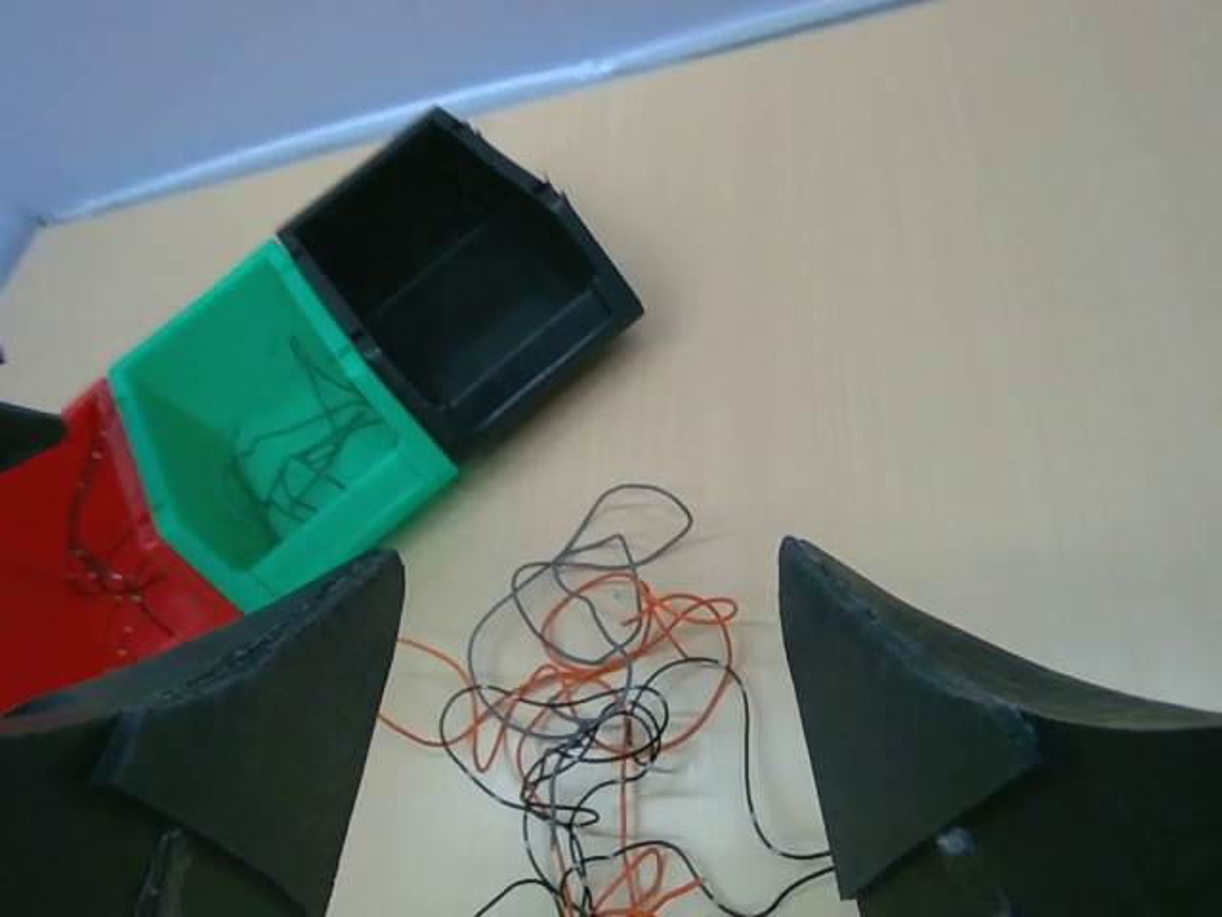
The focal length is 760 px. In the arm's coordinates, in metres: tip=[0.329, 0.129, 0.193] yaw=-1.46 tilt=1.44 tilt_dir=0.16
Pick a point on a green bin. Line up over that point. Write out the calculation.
Green bin: pixel (281, 459)
Going straight down, the gripper lands at: (760, 737)
Gap right in the image ≈ -0.263 m
Gap up in the image ≈ 0.175 m
Image right, in the arm's axes = (cos(yaw), sin(yaw)) = (cos(-1.46), sin(-1.46)) = (0.111, -0.994)
Image up, in the arm's axes = (-sin(yaw), cos(yaw)) = (0.994, 0.111)
Move = gap right × image right + gap up × image up = -0.263 × (0.111, -0.994) + 0.175 × (0.994, 0.111) = (0.145, 0.281) m
Target = tip + move = (0.329, 0.129) + (0.145, 0.281) = (0.474, 0.410) m
Distance to move = √(0.145² + 0.281²) = 0.316 m
Lined up before moving (within 0.02 m)? 0.316 ≥ 0.02, so no
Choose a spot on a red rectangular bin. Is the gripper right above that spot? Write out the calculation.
Red rectangular bin: pixel (100, 597)
Going straight down, the gripper lands at: (760, 737)
Gap right in the image ≈ -0.379 m
Gap up in the image ≈ 0.106 m
Image right, in the arm's axes = (cos(yaw), sin(yaw)) = (cos(-1.46), sin(-1.46)) = (0.111, -0.994)
Image up, in the arm's axes = (-sin(yaw), cos(yaw)) = (0.994, 0.111)
Move = gap right × image right + gap up × image up = -0.379 × (0.111, -0.994) + 0.106 × (0.994, 0.111) = (0.063, 0.388) m
Target = tip + move = (0.329, 0.129) + (0.063, 0.388) = (0.392, 0.517) m
Distance to move = √(0.063² + 0.388²) = 0.393 m
Lined up (within 0.02 m)? 0.393 ≥ 0.02, so no
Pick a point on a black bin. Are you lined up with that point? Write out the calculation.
Black bin: pixel (464, 276)
Going straight down, the gripper lands at: (760, 737)
Gap right in the image ≈ -0.151 m
Gap up in the image ≈ 0.284 m
Image right, in the arm's axes = (cos(yaw), sin(yaw)) = (cos(-1.46), sin(-1.46)) = (0.111, -0.994)
Image up, in the arm's axes = (-sin(yaw), cos(yaw)) = (0.994, 0.111)
Move = gap right × image right + gap up × image up = -0.151 × (0.111, -0.994) + 0.284 × (0.994, 0.111) = (0.266, 0.182) m
Target = tip + move = (0.329, 0.129) + (0.266, 0.182) = (0.595, 0.311) m
Distance to move = √(0.266² + 0.182²) = 0.322 m
Lined up (within 0.02 m)? 0.322 ≥ 0.02, so no
